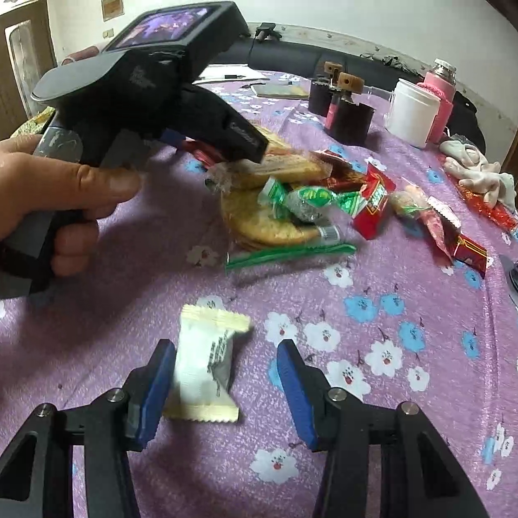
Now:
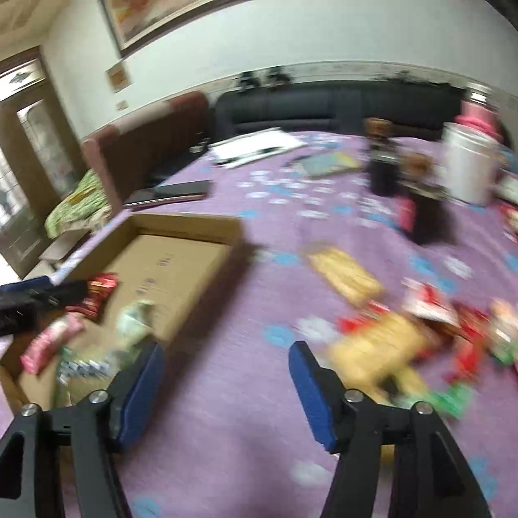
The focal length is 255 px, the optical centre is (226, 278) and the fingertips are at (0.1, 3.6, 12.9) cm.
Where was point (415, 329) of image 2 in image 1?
[311, 161]
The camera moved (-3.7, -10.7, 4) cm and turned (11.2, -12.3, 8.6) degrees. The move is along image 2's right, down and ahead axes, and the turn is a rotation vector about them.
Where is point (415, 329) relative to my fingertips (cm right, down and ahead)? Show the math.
In image 1: (311, 161)
Lens distortion: too large to triangulate
Estimated depth ≈ 14.1 cm
Right of the camera ≈ 13.4 cm
Down from the camera ≈ 3.6 cm
From the fingertips = (right, down, depth) - fingertips = (13.4, 3.6, 14.1) - (0.1, 3.6, 12.9) = (13.3, 0.0, 1.2) cm
Between the fingers? no
